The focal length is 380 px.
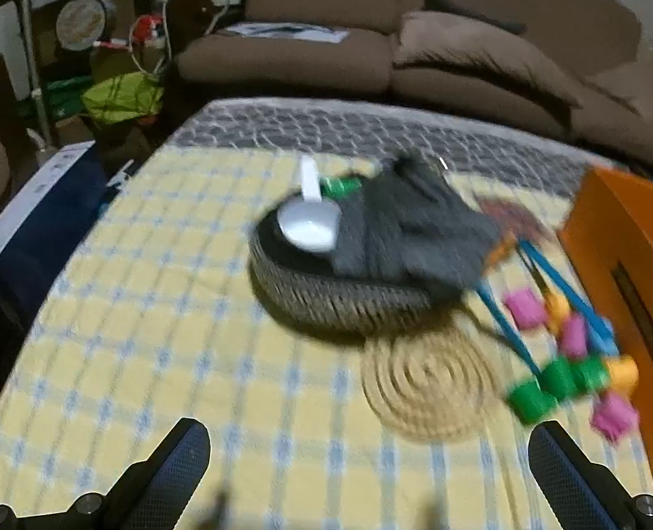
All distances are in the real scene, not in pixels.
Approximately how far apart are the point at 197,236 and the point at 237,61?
31.30 inches

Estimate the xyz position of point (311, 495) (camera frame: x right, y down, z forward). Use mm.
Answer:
(-10, 116, 169)

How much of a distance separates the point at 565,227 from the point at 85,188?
90.8 cm

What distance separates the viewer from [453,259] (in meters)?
0.215

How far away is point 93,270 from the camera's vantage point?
0.276 m

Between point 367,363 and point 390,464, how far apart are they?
0.212ft

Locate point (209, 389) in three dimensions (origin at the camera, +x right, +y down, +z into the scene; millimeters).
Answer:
(-71, 71, 211)

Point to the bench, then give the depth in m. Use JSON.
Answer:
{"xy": [258, 409], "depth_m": 0.204}

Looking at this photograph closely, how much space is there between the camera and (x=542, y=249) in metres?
0.325

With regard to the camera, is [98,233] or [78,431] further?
[98,233]

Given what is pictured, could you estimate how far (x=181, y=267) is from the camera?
28.2 cm

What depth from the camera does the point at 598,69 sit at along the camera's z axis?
1.262m

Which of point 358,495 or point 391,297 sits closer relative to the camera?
point 358,495

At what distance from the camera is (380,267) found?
0.218 m

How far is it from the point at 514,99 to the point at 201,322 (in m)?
1.025

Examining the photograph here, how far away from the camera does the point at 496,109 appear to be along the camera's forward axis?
936mm

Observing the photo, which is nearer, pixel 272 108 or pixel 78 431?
pixel 78 431

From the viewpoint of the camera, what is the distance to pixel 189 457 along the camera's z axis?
0.089 m
